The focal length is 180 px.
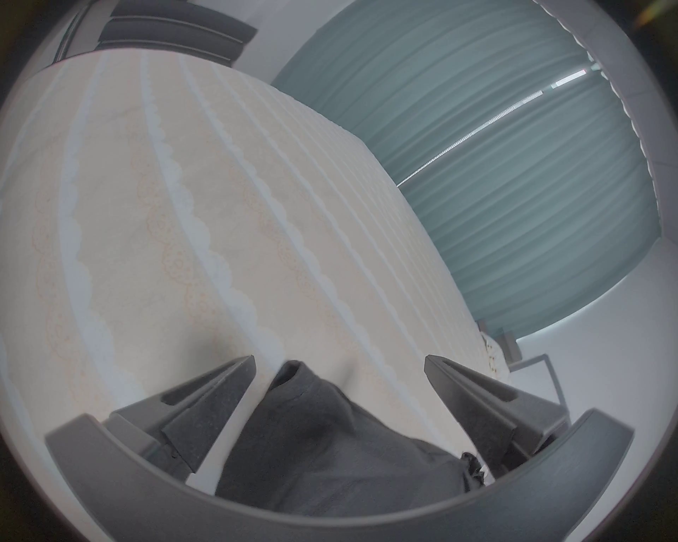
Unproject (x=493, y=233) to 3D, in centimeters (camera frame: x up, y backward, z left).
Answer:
(26.2, -103.1, -109.6)

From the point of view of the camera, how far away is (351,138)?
2.406 feet

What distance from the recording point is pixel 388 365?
0.175 meters

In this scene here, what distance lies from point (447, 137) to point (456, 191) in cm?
37.8

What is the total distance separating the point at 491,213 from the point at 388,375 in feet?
4.556

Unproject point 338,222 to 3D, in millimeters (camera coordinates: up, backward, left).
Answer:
(63, -237, 0)

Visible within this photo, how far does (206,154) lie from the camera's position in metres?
0.126

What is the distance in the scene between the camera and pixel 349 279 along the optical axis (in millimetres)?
196

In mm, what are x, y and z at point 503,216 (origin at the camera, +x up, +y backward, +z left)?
(370, -959, -1133)

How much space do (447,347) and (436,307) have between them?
0.327ft

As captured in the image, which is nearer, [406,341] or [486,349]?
[406,341]

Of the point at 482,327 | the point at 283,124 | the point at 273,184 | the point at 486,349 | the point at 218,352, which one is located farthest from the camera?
the point at 482,327

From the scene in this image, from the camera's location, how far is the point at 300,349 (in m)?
0.118

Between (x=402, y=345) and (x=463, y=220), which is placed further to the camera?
(x=463, y=220)

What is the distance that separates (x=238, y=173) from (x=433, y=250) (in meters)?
0.893

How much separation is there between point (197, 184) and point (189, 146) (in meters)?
0.050

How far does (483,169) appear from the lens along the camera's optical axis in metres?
0.912

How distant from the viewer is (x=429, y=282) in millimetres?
460

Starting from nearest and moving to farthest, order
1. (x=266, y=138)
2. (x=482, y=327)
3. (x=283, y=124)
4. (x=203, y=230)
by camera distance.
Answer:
1. (x=203, y=230)
2. (x=266, y=138)
3. (x=283, y=124)
4. (x=482, y=327)

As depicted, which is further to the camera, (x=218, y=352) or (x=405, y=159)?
(x=405, y=159)

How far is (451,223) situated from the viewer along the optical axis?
3.782 feet

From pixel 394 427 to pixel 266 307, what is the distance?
165 mm

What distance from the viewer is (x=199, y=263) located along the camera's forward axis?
9.3 cm
